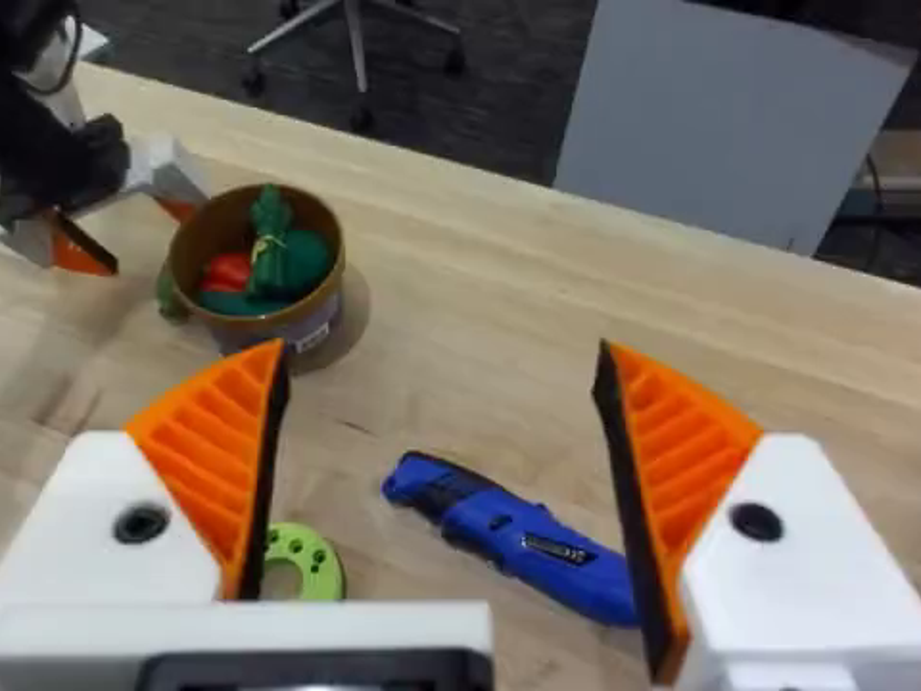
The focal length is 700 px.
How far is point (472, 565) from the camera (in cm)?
52.5
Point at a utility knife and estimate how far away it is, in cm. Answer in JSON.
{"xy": [513, 538], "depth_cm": 49.6}
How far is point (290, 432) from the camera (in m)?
0.579
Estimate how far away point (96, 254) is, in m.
0.618
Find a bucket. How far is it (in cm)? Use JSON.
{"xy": [258, 269], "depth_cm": 55.1}
